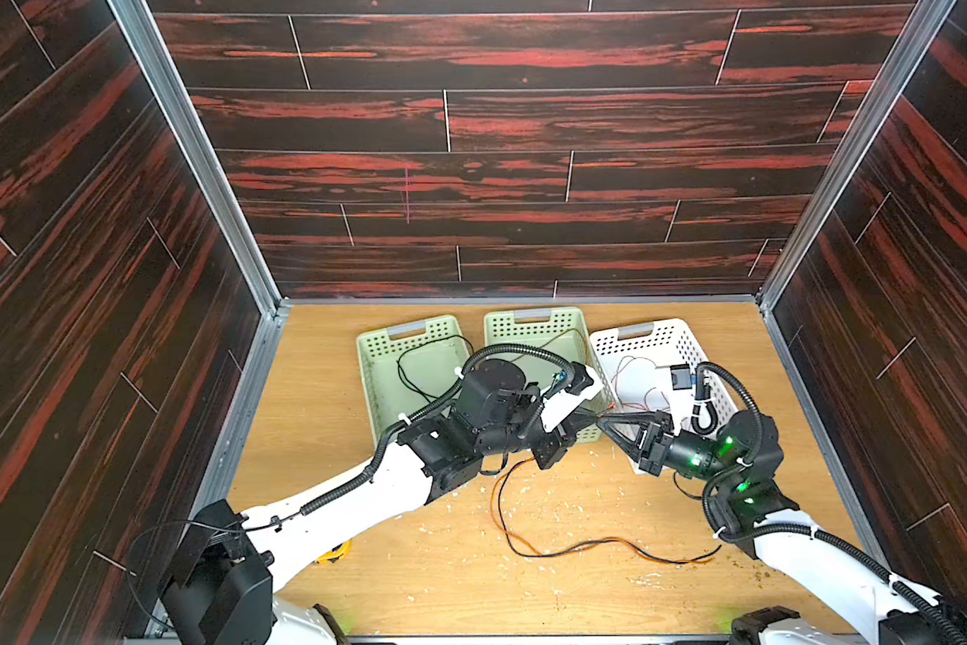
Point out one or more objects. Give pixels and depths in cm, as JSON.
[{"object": "orange and black cable", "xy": [709, 555], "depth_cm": 85.7}, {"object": "red and black cable", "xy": [571, 328], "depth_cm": 111.8}, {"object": "yellow tape measure", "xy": [339, 551], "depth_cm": 84.9}]
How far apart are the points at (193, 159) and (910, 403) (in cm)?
129.1
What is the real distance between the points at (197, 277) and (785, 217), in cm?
117.2
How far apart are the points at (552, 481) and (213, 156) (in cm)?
87.3
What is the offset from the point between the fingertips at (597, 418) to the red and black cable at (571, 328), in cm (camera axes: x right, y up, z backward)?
1.7, 14.5, -37.2
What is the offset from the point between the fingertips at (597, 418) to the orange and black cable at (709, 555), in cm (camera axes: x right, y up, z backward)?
20.7, -24.0, -11.1
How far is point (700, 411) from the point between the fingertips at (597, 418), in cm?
13.9
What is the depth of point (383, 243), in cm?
111.6
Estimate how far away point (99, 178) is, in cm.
73.0
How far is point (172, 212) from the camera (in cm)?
89.5
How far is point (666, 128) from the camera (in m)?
0.92
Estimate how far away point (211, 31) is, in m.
0.80
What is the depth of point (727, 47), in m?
0.81
